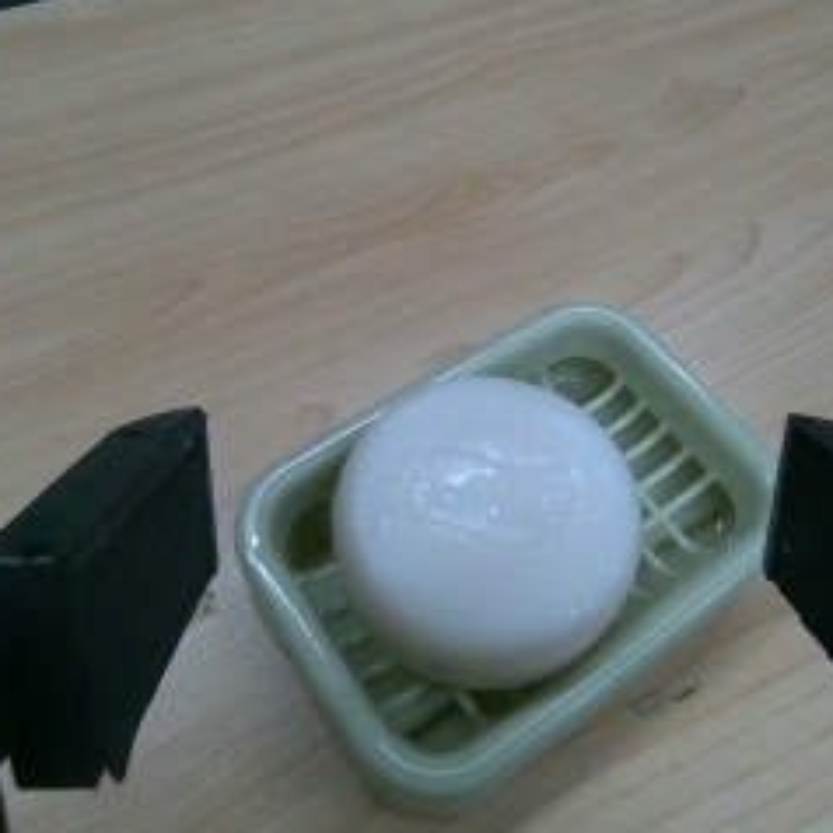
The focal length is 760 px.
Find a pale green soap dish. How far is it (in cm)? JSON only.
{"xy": [435, 736], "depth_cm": 15.7}
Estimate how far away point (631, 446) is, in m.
0.202
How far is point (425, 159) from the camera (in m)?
0.281
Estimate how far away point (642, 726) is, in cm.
18.3
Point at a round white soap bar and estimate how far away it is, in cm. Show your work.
Location: (484, 498)
Opposite edges: (486, 379), (486, 687)
Apparent size = 687 - 379 = 308 px
True size ≈ 6.4 cm
Distance = focal length * true size / apparent size = 760 * 6.4 / 308 = 15.8 cm
